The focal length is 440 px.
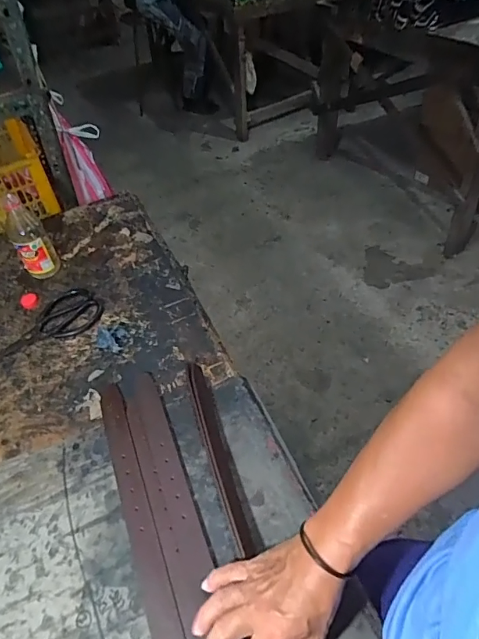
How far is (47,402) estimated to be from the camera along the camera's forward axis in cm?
67.2

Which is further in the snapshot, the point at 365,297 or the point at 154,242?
the point at 365,297

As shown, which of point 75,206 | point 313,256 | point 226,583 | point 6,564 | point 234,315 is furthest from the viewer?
point 313,256

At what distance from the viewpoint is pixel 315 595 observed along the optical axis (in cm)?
41.4

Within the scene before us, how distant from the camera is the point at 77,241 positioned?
923 mm

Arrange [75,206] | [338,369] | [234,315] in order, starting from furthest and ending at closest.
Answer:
[234,315] → [338,369] → [75,206]

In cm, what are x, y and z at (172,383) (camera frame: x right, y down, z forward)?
(-10.5, 9.8, 68.2)

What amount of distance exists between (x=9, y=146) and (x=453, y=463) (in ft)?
4.668

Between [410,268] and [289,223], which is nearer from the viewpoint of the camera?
[410,268]

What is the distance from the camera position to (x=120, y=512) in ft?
1.823

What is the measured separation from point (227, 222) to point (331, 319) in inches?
30.55

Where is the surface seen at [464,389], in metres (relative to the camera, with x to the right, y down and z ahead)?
(0.171, 0.053, 0.354)

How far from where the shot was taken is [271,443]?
1.989 ft

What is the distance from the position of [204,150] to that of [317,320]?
1.514 m

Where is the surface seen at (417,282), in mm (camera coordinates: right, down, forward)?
(749, -158, 1946)

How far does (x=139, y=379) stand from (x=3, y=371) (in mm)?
237

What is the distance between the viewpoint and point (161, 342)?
0.733m

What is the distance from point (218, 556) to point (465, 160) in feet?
6.113

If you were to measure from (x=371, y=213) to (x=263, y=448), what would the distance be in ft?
6.785

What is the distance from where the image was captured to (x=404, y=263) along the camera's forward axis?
2.062 m

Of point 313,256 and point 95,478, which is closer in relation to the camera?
point 95,478

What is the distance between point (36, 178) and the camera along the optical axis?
1027 millimetres

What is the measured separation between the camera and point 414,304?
1.863 metres
